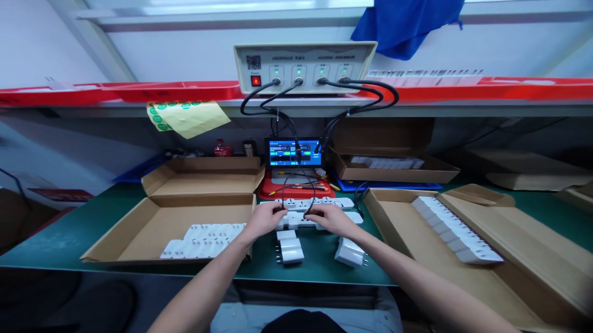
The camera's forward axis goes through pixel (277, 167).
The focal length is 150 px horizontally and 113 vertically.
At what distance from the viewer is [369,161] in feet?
2.483

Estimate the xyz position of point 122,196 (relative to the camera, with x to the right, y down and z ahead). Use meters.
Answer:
(-0.919, 0.231, 0.873)

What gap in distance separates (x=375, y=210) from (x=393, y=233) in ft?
0.367

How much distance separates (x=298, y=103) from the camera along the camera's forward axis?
0.391m

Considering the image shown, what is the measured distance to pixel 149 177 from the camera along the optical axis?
23.36 inches

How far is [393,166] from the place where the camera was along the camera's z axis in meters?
0.748

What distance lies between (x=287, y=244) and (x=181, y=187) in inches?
20.84

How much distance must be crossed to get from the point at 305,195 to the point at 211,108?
1.698 feet

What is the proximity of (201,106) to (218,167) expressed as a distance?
0.424 m

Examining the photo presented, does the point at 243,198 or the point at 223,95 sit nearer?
the point at 223,95

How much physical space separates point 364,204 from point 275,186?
37.4 centimetres

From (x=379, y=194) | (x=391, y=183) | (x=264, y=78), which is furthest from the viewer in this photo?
(x=391, y=183)

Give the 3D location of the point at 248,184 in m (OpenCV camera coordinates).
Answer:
(-0.130, 0.103, 0.660)

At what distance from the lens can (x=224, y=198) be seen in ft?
2.058

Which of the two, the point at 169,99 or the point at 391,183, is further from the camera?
the point at 391,183

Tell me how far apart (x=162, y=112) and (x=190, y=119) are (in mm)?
73

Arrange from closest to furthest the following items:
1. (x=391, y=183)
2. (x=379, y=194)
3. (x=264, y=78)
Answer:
(x=264, y=78), (x=379, y=194), (x=391, y=183)

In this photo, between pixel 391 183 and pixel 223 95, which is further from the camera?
pixel 391 183

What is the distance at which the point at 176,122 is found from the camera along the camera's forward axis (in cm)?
39.4

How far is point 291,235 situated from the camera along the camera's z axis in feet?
1.459

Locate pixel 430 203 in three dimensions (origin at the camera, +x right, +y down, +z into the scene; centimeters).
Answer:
(57.8, 17.8, 55.6)

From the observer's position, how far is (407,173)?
0.611 m

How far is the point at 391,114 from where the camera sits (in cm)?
38.9
